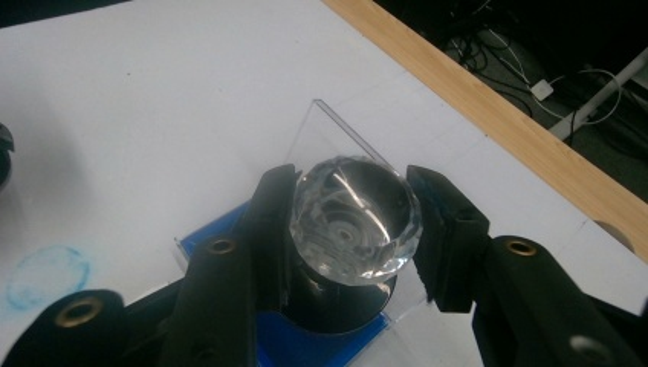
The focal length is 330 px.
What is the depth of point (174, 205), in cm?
26.5
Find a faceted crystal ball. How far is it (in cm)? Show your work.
Pixel: (356, 228)
Opposite edges: (356, 158), (356, 285)
Apparent size = 285 - 158 = 127 px
True size ≈ 3.5 cm
Depth = focal length * true size / apparent size = 330 * 3.5 / 127 = 9.1 cm
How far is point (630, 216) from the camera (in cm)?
33.9
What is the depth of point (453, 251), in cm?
7.8
